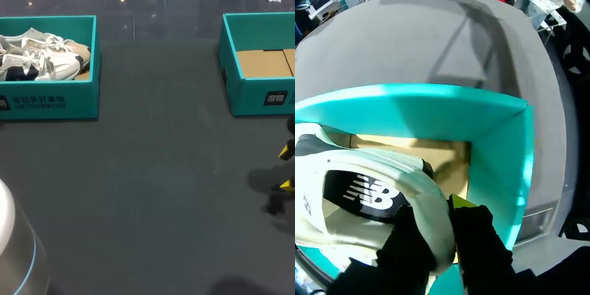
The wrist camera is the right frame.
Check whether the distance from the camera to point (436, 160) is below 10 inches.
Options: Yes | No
Yes
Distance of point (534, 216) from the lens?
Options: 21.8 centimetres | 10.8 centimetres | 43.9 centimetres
21.8 centimetres
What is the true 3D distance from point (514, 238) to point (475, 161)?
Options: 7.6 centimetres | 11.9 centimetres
11.9 centimetres
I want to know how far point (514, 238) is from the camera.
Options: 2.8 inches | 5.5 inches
2.8 inches
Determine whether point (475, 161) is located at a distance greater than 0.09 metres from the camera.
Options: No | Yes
Yes
